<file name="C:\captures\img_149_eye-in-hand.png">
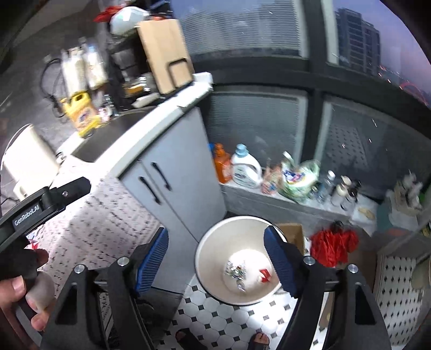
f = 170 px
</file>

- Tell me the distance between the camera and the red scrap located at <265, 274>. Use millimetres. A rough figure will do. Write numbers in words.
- Five hundred twenty-six millimetres.
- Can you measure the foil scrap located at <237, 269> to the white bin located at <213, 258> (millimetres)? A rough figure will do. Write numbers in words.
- One hundred thirty-five millimetres.
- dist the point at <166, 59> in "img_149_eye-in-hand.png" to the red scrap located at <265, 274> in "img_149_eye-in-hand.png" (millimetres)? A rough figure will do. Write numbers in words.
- Eight hundred sixty-four millimetres.
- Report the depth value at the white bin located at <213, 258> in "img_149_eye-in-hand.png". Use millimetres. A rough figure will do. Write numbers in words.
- Four hundred ninety-six millimetres.
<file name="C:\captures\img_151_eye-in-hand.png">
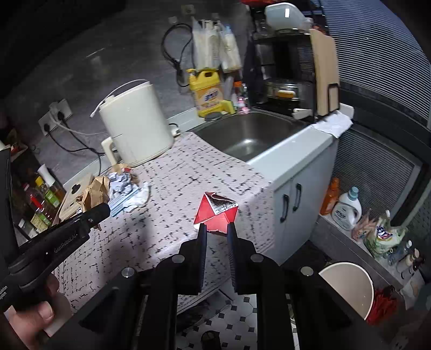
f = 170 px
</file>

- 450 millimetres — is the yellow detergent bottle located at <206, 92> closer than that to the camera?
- No.
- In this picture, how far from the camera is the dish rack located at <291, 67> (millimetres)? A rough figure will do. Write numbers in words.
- Six hundred twenty-six millimetres.
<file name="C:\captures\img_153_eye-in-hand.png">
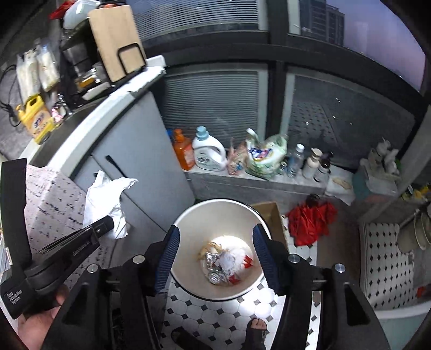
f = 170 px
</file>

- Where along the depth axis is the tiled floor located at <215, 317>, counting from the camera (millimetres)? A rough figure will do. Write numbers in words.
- Seven hundred fifty-seven millimetres.
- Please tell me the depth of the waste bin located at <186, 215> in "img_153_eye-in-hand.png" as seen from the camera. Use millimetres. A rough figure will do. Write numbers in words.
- Four hundred two millimetres.
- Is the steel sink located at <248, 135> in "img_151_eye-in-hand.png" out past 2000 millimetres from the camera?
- No.
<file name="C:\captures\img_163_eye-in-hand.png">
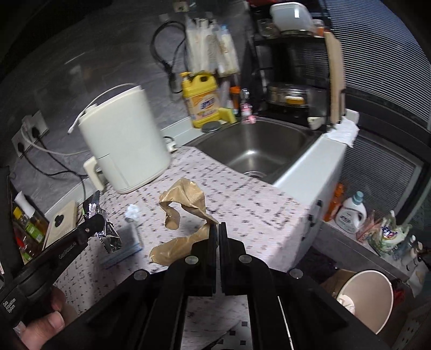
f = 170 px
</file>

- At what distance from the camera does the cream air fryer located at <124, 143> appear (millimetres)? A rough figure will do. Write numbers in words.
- Three hundred forty-nine millimetres.
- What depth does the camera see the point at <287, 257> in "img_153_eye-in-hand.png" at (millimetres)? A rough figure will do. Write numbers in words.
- Seventy-six millimetres.
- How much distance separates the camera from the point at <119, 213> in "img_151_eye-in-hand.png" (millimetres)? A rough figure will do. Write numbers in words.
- Three hundred eighty-two millimetres.
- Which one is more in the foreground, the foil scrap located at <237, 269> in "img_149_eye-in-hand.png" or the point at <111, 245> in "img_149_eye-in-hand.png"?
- The point at <111, 245> in "img_149_eye-in-hand.png".
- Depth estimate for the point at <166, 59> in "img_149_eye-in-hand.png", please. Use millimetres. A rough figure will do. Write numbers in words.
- Four hundred forty-seven millimetres.
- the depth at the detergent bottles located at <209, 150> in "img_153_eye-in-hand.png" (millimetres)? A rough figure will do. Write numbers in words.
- Seven hundred ninety-one millimetres.
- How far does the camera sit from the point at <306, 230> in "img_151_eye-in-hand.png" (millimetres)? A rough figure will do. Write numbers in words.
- Eight hundred fifteen millimetres.
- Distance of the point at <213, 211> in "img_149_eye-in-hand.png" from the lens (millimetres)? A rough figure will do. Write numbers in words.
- Nine hundred ninety-two millimetres.
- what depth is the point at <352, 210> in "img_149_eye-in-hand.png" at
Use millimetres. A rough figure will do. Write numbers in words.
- Six hundred sixty-six millimetres.
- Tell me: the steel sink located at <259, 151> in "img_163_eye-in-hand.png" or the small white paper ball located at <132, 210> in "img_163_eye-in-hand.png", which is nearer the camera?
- The small white paper ball.
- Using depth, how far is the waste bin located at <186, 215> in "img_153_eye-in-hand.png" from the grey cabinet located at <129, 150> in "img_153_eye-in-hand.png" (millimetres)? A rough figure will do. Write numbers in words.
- Two hundred eighty-eight millimetres.
